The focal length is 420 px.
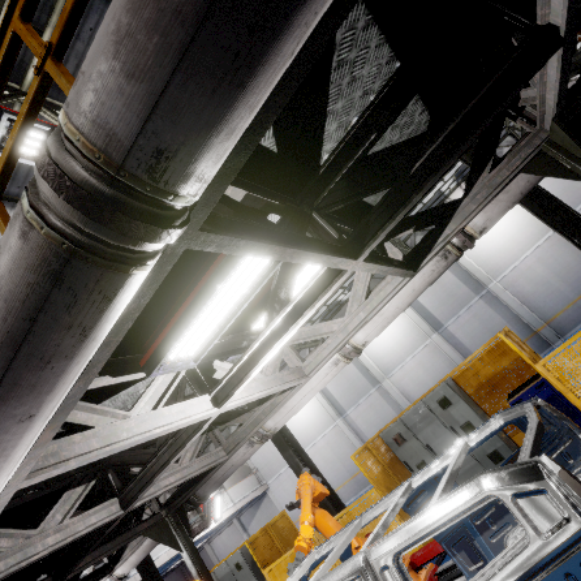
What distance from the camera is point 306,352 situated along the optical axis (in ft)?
92.3

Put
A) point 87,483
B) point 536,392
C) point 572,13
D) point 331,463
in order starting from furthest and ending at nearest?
point 331,463, point 536,392, point 87,483, point 572,13

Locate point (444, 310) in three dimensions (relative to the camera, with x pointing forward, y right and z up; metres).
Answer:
(23.98, 8.46, -1.12)

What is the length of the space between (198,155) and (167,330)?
244 cm

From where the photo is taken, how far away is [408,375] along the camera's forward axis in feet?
81.6

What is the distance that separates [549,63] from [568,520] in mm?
3107

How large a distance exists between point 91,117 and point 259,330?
2913mm

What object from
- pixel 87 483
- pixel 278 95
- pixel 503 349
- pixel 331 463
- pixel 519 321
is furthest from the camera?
pixel 331 463

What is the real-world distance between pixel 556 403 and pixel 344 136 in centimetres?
717

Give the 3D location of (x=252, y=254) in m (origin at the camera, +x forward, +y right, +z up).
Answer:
(2.20, -0.21, 0.19)

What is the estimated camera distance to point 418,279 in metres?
5.33

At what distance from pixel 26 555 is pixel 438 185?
22139 millimetres

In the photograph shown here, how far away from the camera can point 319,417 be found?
90.4ft

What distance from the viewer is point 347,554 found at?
421 cm

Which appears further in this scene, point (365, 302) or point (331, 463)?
point (331, 463)

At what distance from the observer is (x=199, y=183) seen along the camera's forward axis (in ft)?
4.28

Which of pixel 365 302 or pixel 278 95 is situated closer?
pixel 278 95

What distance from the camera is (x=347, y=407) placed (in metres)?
26.7

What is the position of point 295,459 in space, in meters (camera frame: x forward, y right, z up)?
(11.00, 0.08, -4.43)

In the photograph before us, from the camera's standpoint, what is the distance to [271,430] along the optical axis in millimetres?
6423

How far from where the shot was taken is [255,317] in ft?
13.7

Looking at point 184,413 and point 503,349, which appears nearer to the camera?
point 184,413

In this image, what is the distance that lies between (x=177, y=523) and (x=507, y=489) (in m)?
6.43
